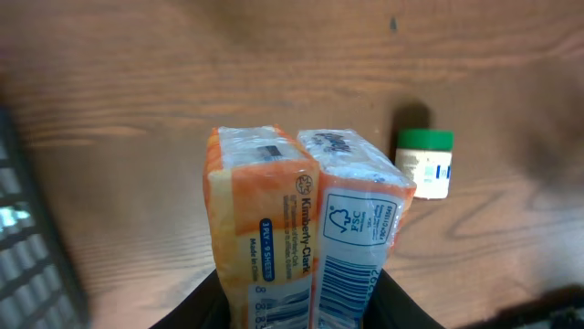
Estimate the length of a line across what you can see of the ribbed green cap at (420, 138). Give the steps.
Actual size ≈ 6.2 cm
Endpoints: (398, 137), (452, 140)
Apparent size = sqrt((452 - 398)^2 + (140 - 137)^2) = 54 px
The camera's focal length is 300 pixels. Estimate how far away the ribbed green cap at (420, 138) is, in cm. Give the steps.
Depth = focal length * actual size / apparent size = 300 * 6.2 / 54 = 34.4 cm
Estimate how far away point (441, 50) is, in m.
0.405
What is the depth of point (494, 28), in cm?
41.4
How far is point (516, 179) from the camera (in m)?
0.446
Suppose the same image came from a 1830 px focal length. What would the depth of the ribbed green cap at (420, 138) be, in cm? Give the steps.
Depth = focal length * actual size / apparent size = 1830 * 6.2 / 54 = 210.1 cm
